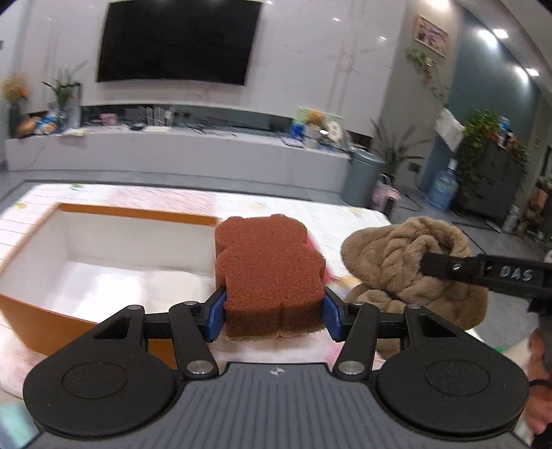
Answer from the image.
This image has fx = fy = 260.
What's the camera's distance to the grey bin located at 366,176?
1.77 m
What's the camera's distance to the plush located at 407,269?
0.20 m
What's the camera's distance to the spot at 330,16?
1.45 m
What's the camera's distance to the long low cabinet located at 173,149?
1.69 m
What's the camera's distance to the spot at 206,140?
1.70 m
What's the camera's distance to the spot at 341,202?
1.93 m
